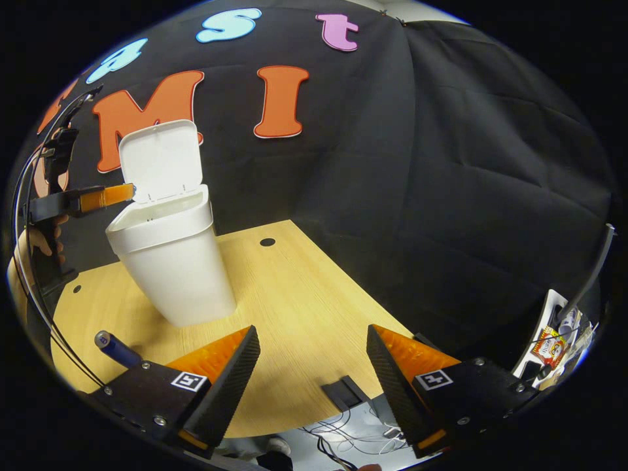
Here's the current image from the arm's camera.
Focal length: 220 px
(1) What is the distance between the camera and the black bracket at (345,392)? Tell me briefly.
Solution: Looks like 24.6cm.
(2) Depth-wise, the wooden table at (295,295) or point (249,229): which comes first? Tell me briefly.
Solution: The wooden table at (295,295).
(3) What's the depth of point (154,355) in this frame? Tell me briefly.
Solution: 27.3cm from the camera.
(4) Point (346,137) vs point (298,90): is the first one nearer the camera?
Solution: No
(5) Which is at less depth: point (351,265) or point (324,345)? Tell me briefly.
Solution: Closer: point (324,345)
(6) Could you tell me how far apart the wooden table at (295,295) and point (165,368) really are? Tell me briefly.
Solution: ~43.4cm
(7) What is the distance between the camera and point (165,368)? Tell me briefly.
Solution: Around 6.1cm.
